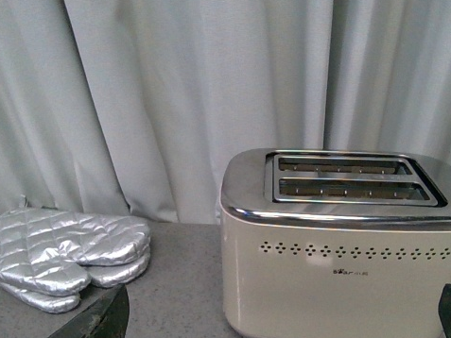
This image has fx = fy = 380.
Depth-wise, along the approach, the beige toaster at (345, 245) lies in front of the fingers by 20cm.
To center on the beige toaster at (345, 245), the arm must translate right.
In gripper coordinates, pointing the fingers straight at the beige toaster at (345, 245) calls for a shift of 8cm right and 12cm down.
